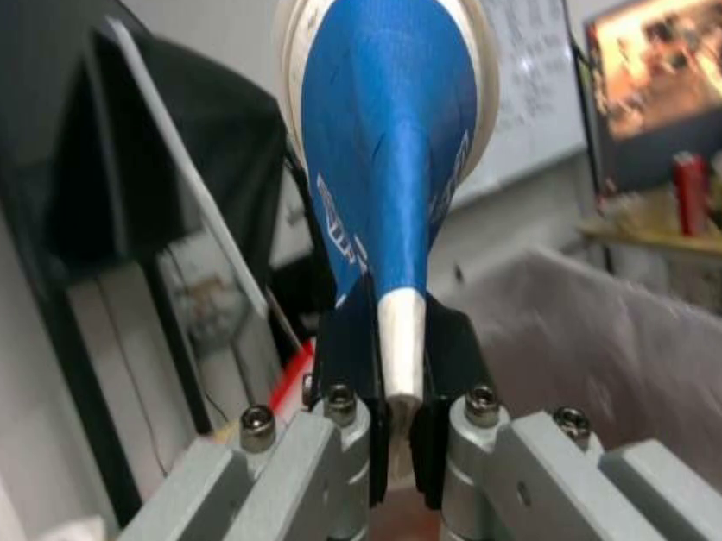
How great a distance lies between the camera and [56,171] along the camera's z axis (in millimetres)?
789

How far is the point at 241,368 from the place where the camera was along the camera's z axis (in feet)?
5.926

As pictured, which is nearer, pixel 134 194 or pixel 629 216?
pixel 134 194

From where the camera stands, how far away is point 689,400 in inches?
9.15

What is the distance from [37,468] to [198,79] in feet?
2.633

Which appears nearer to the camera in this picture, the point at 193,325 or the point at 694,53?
the point at 694,53

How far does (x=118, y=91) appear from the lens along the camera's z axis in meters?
1.022

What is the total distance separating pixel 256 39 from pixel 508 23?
143.2cm

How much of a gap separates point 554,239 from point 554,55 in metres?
0.888

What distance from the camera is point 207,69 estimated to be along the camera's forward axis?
117.9 cm

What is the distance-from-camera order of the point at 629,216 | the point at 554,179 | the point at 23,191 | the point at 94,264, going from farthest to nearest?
the point at 554,179 > the point at 629,216 > the point at 94,264 > the point at 23,191

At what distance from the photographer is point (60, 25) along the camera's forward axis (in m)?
0.870

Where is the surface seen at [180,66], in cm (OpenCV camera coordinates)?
(-48.9, -41.5, 112.9)

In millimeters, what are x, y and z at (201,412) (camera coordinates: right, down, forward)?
(-528, 353, 1368)

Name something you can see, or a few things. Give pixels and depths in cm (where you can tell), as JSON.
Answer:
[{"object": "blue-white paper cup", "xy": [389, 147]}, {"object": "open takeout bag", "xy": [626, 337], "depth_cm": 27.3}]

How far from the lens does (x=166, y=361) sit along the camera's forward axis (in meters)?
1.277

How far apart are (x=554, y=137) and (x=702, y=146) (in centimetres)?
162.6

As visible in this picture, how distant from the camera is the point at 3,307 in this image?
76.0 cm
